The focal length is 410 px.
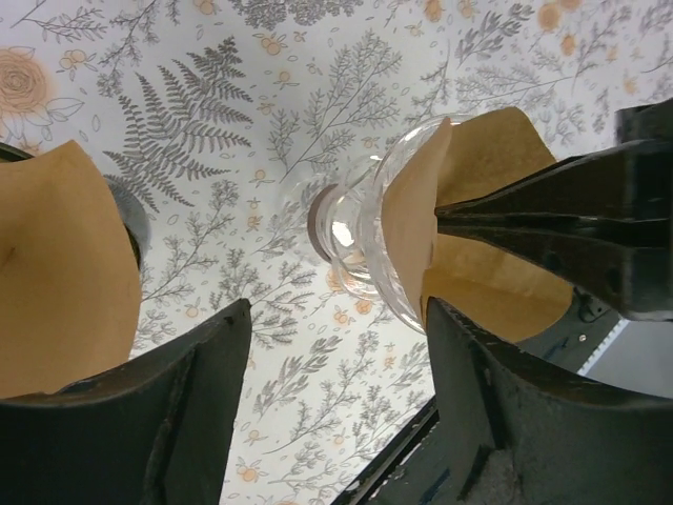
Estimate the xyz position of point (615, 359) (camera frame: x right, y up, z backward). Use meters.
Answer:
(0.364, -0.141, -0.544)

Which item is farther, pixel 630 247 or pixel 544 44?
pixel 544 44

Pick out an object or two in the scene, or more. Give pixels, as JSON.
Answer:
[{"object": "glass dripper", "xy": [352, 225]}]

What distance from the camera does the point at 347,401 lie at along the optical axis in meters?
0.423

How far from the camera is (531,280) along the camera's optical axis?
201mm

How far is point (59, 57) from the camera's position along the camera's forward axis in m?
0.305

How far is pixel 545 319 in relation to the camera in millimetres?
189

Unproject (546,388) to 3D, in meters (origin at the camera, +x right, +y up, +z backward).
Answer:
(0.034, -0.022, -0.068)

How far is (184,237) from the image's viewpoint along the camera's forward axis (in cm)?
35.1

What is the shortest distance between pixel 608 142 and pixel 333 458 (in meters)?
0.483

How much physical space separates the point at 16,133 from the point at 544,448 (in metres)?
0.383

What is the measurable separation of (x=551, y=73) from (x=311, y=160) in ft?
0.962

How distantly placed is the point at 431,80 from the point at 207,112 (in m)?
0.217

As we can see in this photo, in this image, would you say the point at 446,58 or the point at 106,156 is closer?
the point at 106,156

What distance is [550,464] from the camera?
0.204 feet

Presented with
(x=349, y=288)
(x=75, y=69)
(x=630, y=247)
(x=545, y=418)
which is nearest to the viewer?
(x=545, y=418)

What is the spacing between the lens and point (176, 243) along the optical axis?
13.74 inches

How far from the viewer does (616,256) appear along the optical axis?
120 mm
